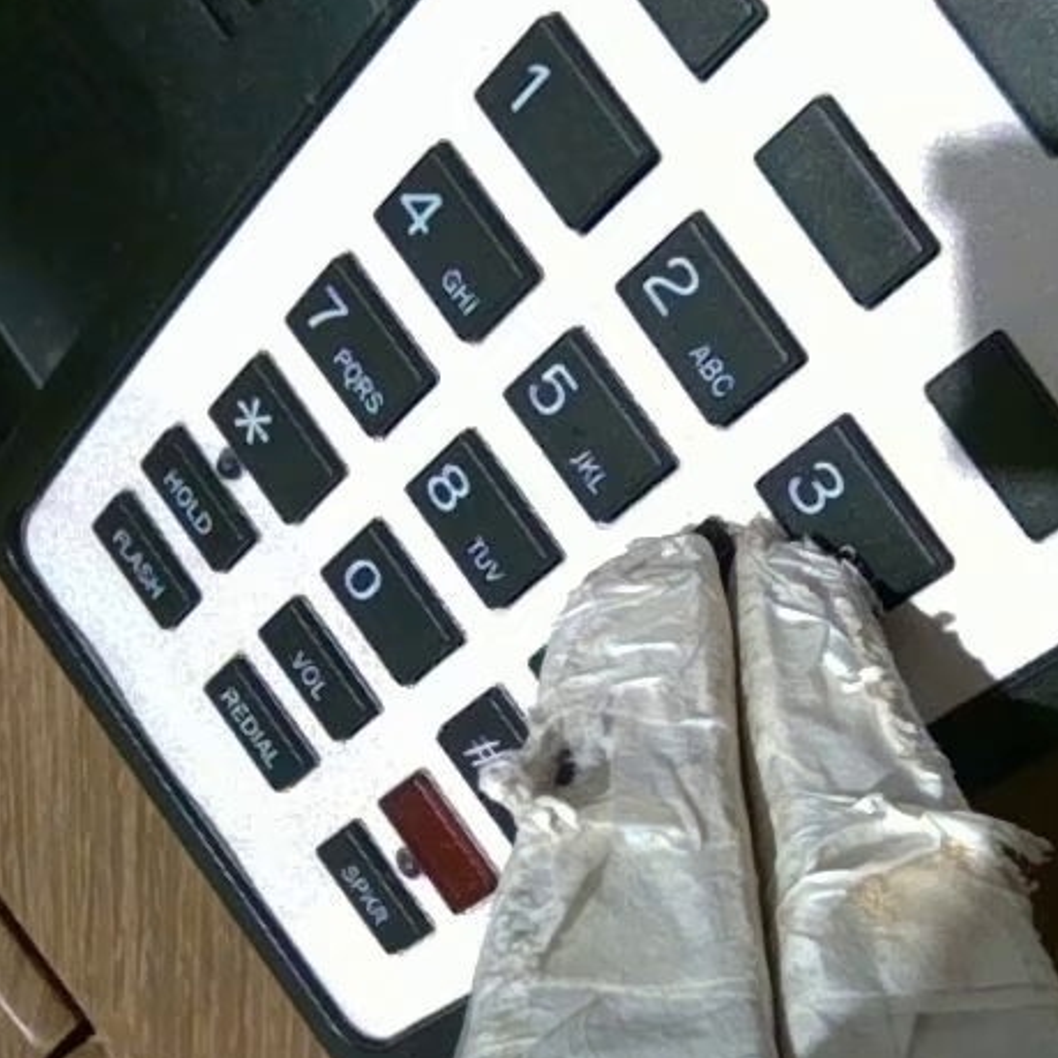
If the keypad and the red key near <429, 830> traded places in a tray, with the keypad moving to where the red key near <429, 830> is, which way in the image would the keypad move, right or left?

left

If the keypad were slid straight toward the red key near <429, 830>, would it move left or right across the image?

left

